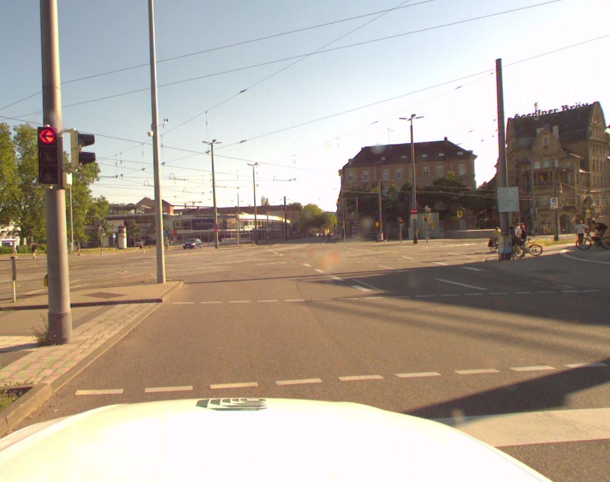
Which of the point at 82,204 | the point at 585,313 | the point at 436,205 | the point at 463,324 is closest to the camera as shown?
the point at 463,324

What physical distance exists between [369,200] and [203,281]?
68.4 m

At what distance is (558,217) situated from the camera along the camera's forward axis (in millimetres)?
88871

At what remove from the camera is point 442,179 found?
84.4 meters

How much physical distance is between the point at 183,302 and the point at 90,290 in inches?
140

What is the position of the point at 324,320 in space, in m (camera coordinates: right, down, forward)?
(0.27, 1.45, 8.15)

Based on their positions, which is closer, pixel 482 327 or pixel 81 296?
pixel 482 327

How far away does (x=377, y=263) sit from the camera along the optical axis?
901 inches

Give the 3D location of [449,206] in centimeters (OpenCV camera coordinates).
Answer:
(2568, -645, 8602)

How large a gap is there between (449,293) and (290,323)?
600 centimetres

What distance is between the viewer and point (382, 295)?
474 inches

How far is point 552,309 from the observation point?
32.4ft

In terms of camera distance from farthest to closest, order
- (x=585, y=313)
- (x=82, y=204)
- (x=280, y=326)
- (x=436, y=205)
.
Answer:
(x=436, y=205)
(x=82, y=204)
(x=585, y=313)
(x=280, y=326)

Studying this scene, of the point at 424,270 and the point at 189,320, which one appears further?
the point at 424,270

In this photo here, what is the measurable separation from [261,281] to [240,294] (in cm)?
349

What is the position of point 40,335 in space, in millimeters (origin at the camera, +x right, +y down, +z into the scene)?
(-3946, 1403, 5733)

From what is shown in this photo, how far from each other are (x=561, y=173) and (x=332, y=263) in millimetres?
81067

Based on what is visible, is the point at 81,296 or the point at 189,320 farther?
the point at 81,296

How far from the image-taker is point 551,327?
315 inches

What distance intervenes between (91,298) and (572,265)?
18889mm

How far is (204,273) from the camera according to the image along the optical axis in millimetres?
17656

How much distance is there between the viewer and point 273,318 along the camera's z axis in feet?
26.7

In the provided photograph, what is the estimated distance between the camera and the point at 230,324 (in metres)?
7.57
